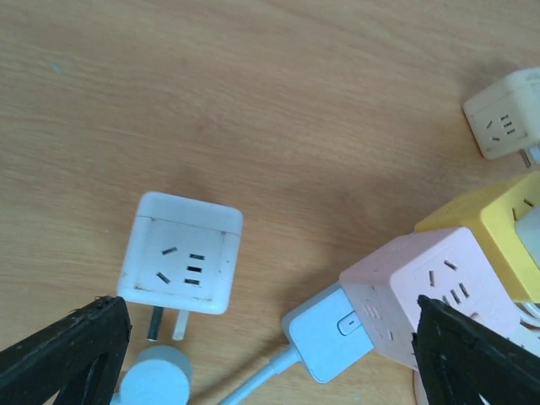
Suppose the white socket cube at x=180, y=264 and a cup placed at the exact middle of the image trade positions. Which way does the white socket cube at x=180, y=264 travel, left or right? Right
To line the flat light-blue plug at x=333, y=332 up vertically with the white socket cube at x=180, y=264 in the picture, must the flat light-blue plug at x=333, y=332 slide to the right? No
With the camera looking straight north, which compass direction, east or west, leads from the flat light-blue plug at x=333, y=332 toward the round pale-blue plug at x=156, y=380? West
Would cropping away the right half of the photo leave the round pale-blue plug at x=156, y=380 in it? Yes
